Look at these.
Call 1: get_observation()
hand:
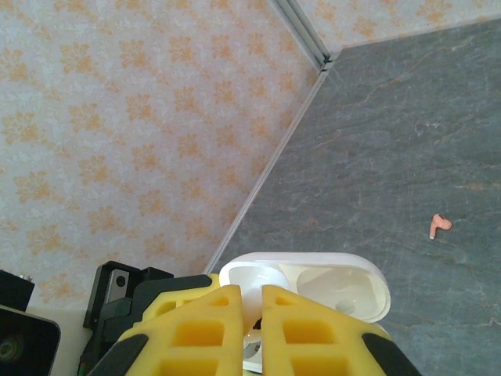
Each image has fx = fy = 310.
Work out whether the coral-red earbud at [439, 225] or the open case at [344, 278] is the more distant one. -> the coral-red earbud
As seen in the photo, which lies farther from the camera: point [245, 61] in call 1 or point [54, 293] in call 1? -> point [245, 61] in call 1
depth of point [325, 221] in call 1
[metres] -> 0.515 m
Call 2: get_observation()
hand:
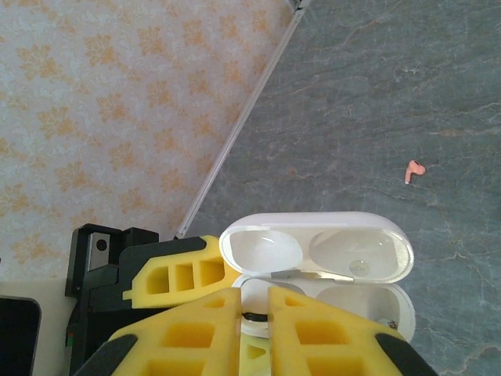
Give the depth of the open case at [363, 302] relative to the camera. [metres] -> 0.097 m
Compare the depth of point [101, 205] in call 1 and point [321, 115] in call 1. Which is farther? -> point [321, 115] in call 1
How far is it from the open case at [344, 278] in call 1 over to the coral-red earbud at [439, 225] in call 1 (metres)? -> 0.351 m
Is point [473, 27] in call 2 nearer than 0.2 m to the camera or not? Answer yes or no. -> no
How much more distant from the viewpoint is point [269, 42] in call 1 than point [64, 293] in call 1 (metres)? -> 0.163 m
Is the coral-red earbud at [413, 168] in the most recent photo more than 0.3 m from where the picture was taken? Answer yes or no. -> yes
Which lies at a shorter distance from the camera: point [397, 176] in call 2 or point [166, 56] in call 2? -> point [397, 176] in call 2
